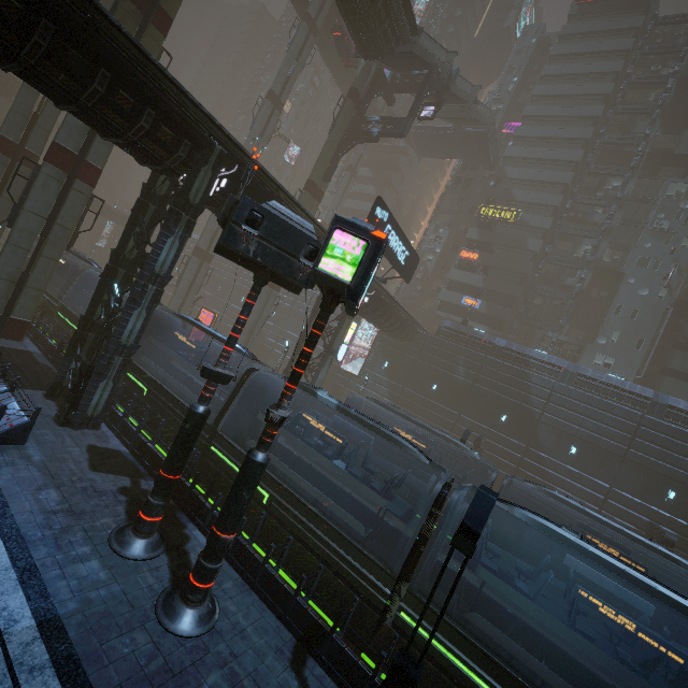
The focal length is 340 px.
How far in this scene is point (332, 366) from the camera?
3962cm

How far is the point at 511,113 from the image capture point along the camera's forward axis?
49969 mm

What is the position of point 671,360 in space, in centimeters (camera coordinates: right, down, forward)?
(3488, 178, 3666)

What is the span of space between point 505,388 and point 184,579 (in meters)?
28.8

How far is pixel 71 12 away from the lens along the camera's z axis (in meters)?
8.61

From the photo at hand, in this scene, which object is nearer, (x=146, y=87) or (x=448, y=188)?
(x=146, y=87)

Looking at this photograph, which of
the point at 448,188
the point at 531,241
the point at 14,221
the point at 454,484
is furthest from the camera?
the point at 448,188

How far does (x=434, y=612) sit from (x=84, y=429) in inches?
528

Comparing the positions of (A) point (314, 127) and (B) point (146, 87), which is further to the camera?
(A) point (314, 127)

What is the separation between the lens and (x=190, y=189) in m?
13.0

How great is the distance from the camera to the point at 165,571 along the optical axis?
28.3 feet

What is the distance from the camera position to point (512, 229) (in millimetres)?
43500

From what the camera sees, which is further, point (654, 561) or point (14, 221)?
point (654, 561)

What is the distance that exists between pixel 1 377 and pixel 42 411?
1757 mm

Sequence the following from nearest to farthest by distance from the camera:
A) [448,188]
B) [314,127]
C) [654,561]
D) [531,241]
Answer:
[654,561] → [531,241] → [448,188] → [314,127]

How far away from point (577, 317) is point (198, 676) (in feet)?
167

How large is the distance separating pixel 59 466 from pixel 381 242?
1173cm

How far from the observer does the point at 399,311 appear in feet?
102

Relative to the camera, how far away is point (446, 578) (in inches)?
421

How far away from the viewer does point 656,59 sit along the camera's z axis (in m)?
42.6

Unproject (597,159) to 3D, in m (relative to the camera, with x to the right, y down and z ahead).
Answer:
(31.76, -23.13, 43.16)

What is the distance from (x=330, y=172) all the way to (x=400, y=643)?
32.1m

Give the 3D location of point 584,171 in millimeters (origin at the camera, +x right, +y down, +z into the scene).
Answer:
(28942, -20783, 41438)
